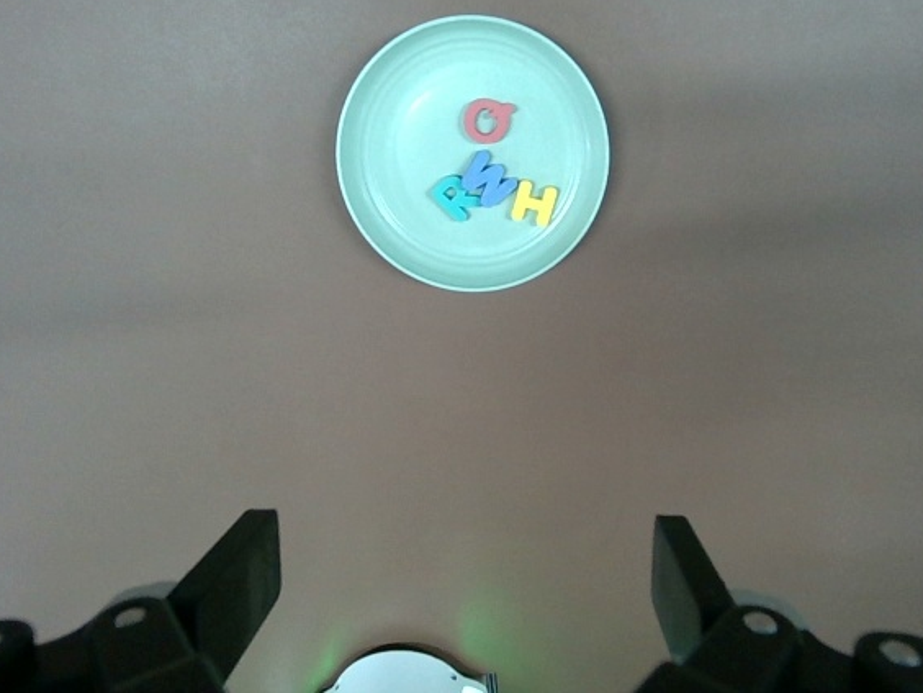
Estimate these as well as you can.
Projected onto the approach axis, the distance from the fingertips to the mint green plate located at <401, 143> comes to 33.0 centimeters.
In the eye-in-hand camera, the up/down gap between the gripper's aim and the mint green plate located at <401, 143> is 15.7 centimeters up.
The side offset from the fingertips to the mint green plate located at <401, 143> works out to 7.0 centimeters left.
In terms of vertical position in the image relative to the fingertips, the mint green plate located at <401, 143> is further up.
